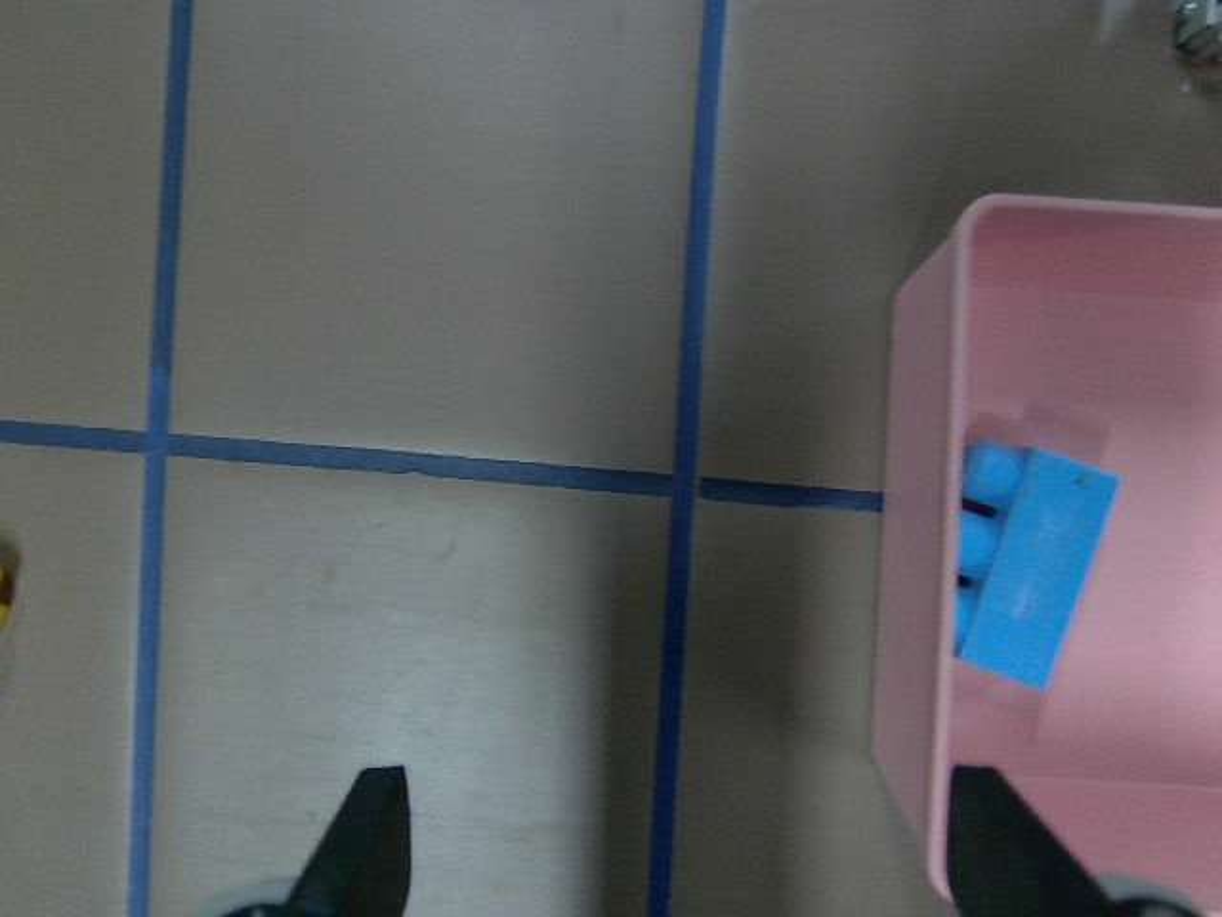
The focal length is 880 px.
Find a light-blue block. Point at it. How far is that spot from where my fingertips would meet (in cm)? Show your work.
Where the fingertips would meet: at (684, 778), depth ≈ 16.0 cm
Light-blue block: at (1024, 554), depth ≈ 36.8 cm
Forward = object depth - fingertip depth = 36.8 - 16.0 = 20.8 cm
Right of the fingertips ≈ 15.7 cm
Down from the fingertips ≈ -1.8 cm
Straight-line distance = sqrt(forward^2 + right^2 + down^2) = sqrt(20.8^2 + 15.7^2 + (-1.8)^2) = 26.1 cm
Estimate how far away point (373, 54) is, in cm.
39.4
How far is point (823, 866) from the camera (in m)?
0.405
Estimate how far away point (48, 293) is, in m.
0.401
